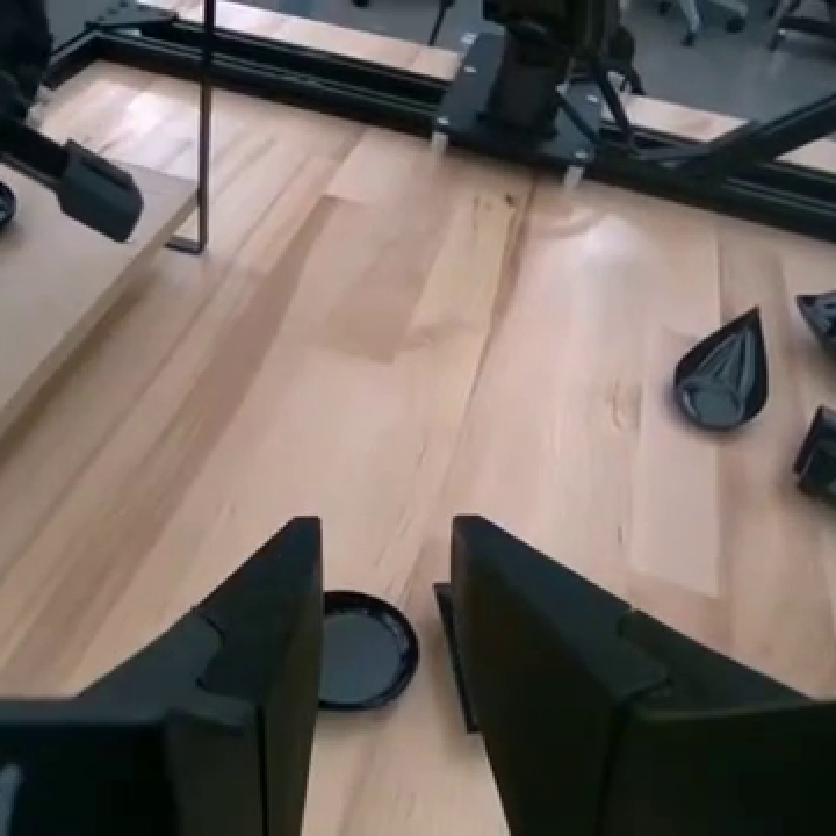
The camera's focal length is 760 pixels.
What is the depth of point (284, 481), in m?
0.363
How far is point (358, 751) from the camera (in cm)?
28.1
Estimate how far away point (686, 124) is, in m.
0.664
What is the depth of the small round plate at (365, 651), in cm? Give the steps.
Actual size ≈ 4.3 cm
Edge pixels: (367, 709), (372, 597)
Apparent size = √((372 − 367)² + (709 − 597)²) = 112 px
Distance from the camera = focal length × actual size / apparent size = 760 × 4.3 / 112 = 29.2 cm
